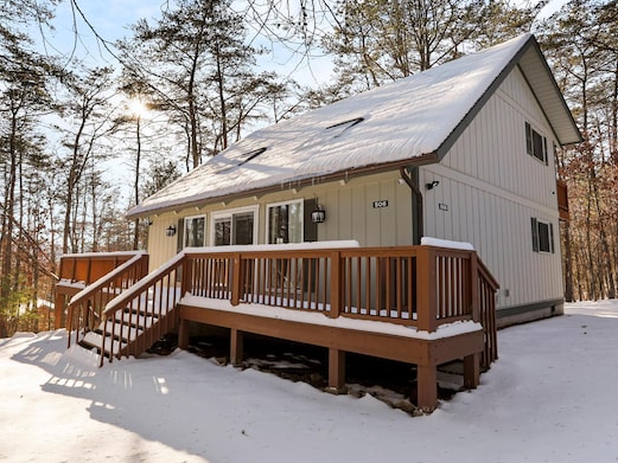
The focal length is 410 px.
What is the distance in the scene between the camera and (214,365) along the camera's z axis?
6.17 meters

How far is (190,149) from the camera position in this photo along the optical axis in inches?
788

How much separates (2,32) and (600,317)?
1733 cm

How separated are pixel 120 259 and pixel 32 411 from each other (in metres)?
5.42

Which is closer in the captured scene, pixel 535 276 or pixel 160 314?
pixel 160 314

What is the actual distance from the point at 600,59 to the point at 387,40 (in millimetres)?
7944

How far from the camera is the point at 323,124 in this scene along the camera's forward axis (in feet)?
32.1

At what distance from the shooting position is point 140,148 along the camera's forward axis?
21.7 meters

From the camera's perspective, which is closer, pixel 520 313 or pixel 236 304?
pixel 236 304

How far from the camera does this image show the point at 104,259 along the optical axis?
33.9ft

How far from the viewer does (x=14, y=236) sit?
1996cm

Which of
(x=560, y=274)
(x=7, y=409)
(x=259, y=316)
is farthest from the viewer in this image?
(x=560, y=274)

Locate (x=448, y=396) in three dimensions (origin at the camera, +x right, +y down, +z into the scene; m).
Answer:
(1.62, 1.91, 4.84)

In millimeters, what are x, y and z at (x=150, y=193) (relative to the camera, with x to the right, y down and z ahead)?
(-8453, -2038, 21806)

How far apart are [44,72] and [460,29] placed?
13.8 meters

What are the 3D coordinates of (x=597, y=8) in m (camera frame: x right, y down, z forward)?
(7.87, -6.10, 10.90)

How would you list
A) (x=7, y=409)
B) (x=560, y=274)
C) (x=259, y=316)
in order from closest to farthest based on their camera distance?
(x=7, y=409) < (x=259, y=316) < (x=560, y=274)

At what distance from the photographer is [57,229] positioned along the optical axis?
2249 centimetres

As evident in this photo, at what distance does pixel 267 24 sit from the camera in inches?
111

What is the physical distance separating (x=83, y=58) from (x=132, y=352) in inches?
193

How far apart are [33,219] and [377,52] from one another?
19377 mm

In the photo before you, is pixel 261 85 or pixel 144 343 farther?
pixel 261 85

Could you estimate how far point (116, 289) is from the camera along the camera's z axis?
871cm
